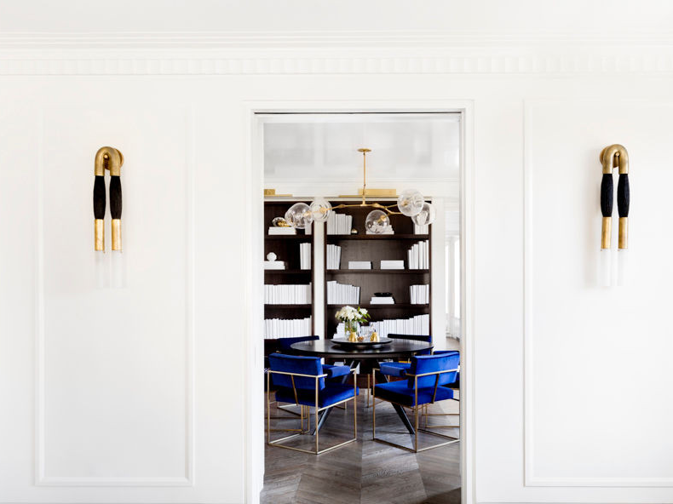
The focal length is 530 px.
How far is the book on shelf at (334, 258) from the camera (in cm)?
653.9
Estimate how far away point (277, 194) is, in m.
6.398
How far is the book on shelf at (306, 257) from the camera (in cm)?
653.9
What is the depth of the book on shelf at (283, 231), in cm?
644.1
